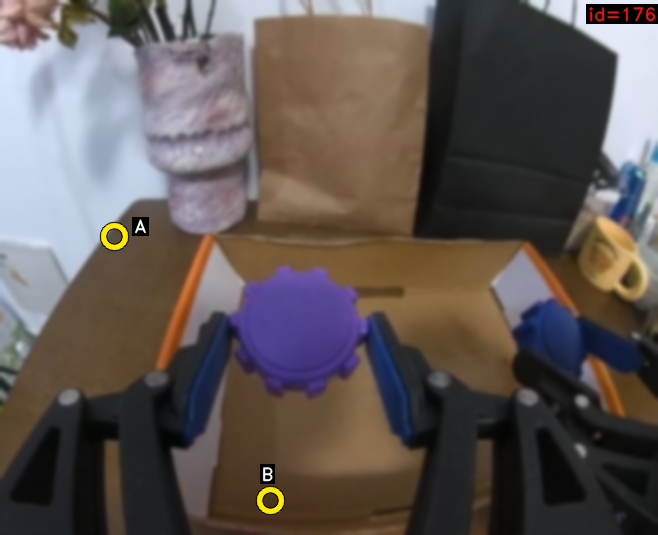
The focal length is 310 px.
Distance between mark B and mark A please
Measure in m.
0.37
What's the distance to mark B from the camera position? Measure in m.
0.17
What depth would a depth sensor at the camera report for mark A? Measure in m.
0.35
